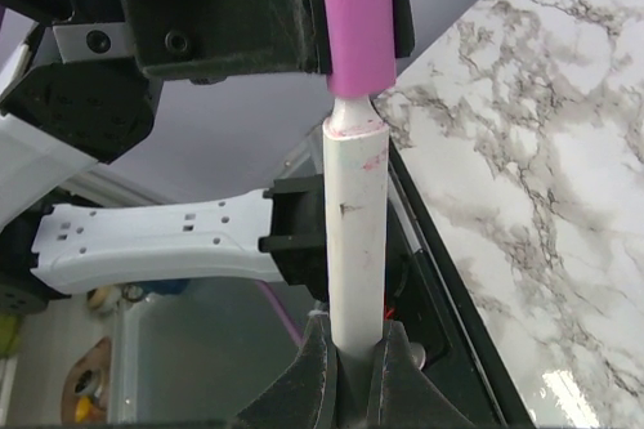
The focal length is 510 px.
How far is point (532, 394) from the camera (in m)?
0.369
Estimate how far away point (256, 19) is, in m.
0.100
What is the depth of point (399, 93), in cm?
59.6
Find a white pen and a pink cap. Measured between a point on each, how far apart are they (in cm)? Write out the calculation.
White pen: pixel (356, 213), depth ~ 10.0 cm
Pink cap: pixel (359, 19), depth ~ 7.9 cm
Difference across the image ~ 2.8 cm
Depth difference = 10.0 - 7.9 = 2.1 cm
Straight-line distance = sqrt(difference across the image**2 + depth difference**2) = sqrt(2.8**2 + 2.1**2) = 3.5 cm
